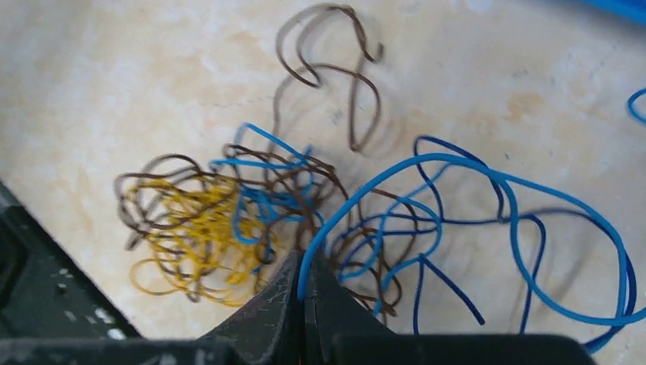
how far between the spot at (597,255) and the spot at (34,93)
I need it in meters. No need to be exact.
0.37m
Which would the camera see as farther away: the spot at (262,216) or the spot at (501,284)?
The spot at (262,216)
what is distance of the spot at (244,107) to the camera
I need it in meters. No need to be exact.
0.24m
